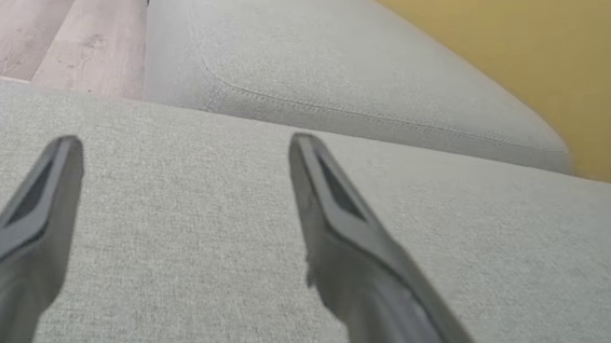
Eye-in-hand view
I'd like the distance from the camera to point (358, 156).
Depth: 44.6 cm.
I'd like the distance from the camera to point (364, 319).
Depth: 8.1 cm.
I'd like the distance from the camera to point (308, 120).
Depth: 64.8 cm.
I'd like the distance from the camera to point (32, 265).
Depth: 7.2 cm.
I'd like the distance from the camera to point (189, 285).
Depth: 24.5 cm.
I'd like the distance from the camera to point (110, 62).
Depth: 136.9 cm.
